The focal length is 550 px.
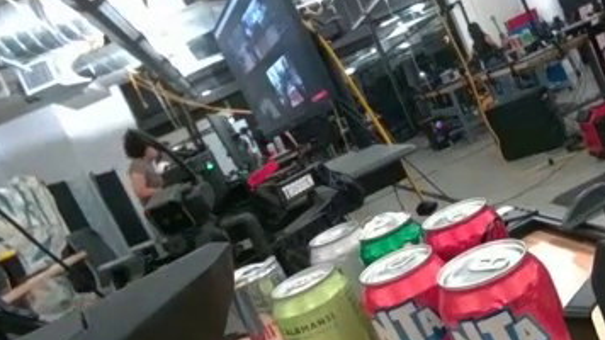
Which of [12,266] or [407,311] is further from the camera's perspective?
[12,266]

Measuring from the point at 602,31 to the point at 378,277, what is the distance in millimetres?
4577

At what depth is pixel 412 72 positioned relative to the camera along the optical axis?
5.167m

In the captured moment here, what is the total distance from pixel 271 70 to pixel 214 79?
146.15 inches

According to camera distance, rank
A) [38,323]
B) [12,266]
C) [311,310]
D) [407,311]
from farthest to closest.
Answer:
[12,266]
[38,323]
[311,310]
[407,311]

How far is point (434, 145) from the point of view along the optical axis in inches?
204.91

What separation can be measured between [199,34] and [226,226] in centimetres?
459.1

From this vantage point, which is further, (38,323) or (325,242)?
(38,323)

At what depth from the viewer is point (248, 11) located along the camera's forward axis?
4.285ft

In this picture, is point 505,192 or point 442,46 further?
point 442,46

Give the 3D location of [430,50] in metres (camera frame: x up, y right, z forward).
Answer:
(1.144, 1.234, 5.133)

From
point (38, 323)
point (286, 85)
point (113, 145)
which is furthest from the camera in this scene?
point (113, 145)

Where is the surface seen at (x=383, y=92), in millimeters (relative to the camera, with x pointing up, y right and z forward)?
(743, 789, 5234)

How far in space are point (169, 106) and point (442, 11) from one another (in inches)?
103.80

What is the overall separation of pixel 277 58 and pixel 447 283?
1036 mm

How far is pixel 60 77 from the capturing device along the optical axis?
190.68 inches

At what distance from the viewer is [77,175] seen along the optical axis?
4.788 meters

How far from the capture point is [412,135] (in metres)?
5.227

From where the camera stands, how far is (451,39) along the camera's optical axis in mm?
5023

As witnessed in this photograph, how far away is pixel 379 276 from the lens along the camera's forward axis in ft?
1.192

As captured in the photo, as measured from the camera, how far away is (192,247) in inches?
24.85

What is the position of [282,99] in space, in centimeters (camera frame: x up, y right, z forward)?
(17.2, -4.2, 135.3)

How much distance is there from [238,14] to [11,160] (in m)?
3.949
